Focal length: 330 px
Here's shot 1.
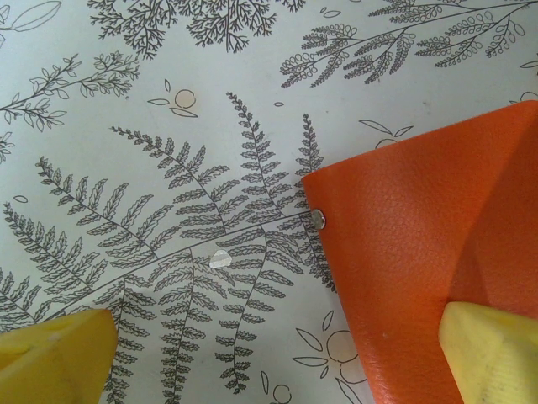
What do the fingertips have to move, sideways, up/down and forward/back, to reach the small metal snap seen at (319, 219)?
right 0.013 meters, up 0.023 meters, forward 0.020 meters
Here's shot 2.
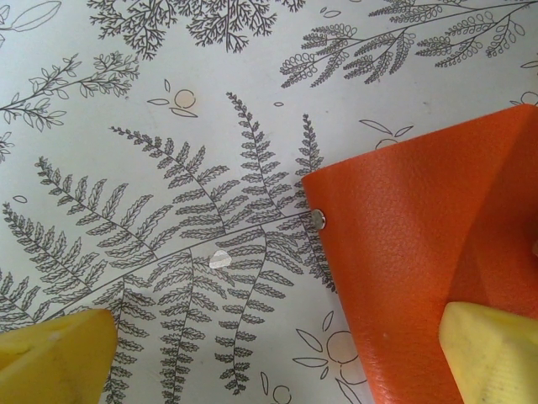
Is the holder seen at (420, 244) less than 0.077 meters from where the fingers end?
yes
